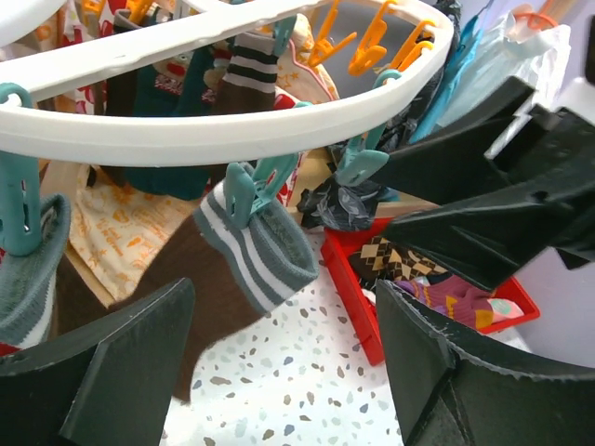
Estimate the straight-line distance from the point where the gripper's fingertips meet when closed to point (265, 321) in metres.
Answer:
0.503

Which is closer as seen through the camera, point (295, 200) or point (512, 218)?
point (512, 218)

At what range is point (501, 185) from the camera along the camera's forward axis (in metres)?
0.244

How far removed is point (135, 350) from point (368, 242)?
2.390 ft

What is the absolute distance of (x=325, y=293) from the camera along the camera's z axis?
71.1 cm

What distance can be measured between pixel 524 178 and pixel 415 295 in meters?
0.530

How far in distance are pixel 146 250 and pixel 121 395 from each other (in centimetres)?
55.9

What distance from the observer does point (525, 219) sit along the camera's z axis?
0.669 ft

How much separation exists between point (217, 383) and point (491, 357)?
533 millimetres

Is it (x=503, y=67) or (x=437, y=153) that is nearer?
(x=437, y=153)

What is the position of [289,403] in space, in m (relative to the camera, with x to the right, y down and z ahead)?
(-0.021, 0.273, 0.553)

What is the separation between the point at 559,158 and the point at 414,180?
0.288ft

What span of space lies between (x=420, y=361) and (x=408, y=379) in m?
0.013

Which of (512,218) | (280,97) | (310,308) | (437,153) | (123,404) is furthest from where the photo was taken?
(310,308)

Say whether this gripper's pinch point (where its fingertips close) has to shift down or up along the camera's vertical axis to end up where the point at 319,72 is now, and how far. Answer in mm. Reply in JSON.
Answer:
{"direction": "up", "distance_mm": 219}

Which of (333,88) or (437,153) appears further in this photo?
(333,88)

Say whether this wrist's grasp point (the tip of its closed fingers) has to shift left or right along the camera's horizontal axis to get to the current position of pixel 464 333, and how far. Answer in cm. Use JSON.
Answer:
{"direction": "right", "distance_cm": 4.8}

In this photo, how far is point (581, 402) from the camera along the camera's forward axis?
0.147ft

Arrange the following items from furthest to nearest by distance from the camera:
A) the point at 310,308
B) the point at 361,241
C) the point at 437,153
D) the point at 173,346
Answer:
the point at 361,241
the point at 310,308
the point at 437,153
the point at 173,346

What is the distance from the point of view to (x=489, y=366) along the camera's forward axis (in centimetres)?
6.4

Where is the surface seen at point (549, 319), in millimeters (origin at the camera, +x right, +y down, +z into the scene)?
(546, 207, 794)

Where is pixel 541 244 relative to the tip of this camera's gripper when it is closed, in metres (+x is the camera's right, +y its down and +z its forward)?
(0.142, -0.014, 0.054)

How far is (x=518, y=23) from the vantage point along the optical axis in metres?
0.741

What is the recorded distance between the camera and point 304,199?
0.782 metres

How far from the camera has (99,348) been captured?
0.258ft

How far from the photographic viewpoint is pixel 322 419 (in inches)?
21.86

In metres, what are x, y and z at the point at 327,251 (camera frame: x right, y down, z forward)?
(0.049, 0.051, 0.737)
